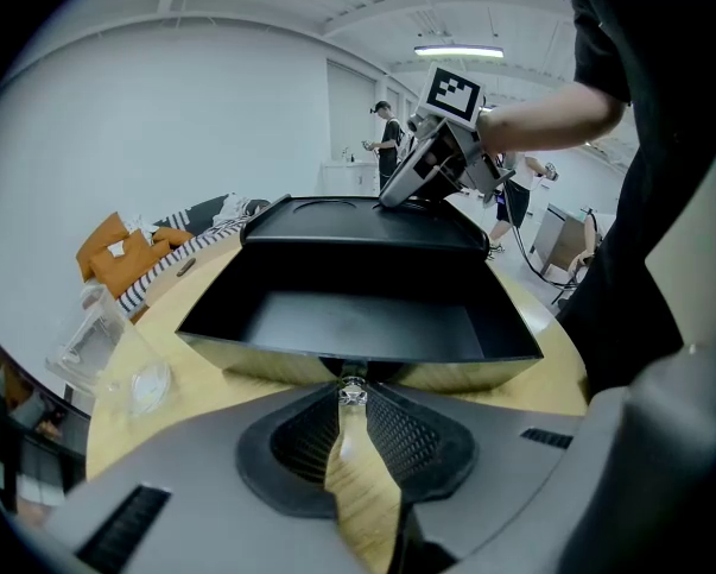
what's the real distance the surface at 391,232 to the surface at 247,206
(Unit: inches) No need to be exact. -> around 73 in
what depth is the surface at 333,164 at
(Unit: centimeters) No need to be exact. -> around 235 cm
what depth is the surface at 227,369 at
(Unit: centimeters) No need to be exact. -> around 12 cm
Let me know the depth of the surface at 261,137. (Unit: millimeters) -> around 1587 mm
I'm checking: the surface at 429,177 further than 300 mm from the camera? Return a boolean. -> false
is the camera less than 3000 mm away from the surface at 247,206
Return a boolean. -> true
